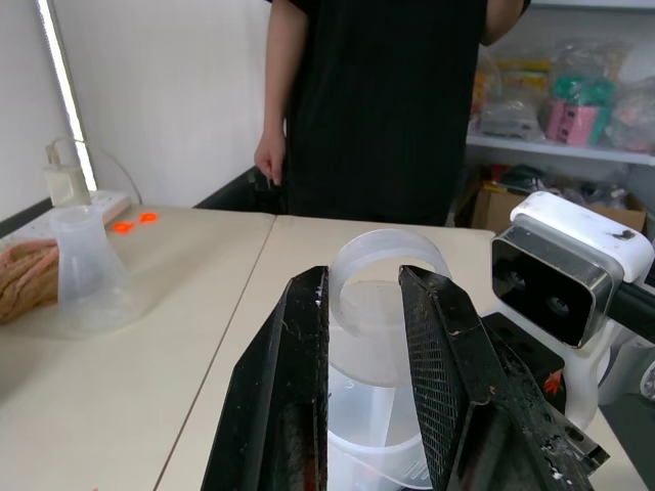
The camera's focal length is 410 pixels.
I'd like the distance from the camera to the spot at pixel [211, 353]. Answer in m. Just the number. 0.421
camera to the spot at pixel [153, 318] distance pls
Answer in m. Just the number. 0.463
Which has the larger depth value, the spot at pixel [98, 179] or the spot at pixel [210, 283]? spot at pixel [98, 179]
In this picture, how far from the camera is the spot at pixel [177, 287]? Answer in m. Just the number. 0.518
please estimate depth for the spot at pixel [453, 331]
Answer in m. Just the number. 0.070
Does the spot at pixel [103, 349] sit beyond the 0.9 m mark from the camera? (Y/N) N
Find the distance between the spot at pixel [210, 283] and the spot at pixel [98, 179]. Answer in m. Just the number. 0.689
